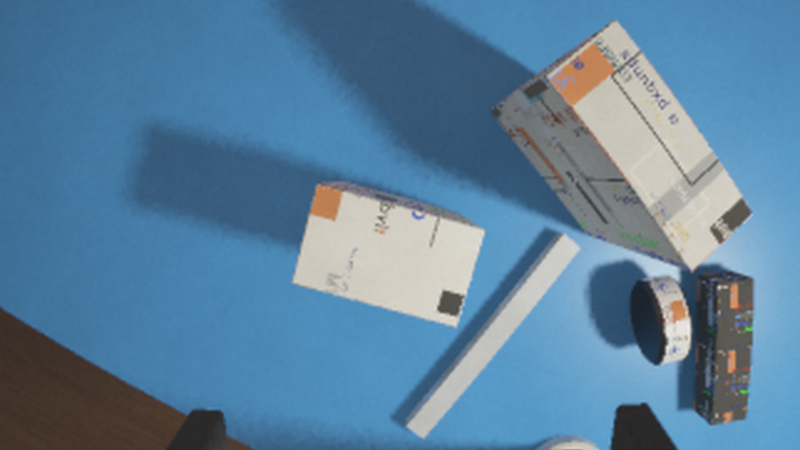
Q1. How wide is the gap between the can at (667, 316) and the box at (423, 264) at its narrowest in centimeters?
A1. 18.3

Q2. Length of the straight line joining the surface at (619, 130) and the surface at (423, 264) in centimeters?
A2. 15.6

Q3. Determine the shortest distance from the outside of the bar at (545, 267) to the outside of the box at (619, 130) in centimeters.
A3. 1.7

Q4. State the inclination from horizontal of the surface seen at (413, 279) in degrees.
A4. 0

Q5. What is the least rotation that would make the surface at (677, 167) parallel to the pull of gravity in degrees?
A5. 90

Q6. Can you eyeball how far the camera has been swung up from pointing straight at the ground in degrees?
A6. 5

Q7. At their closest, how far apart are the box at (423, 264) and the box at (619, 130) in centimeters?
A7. 8.6

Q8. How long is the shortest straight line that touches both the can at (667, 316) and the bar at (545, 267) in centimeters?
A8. 6.6

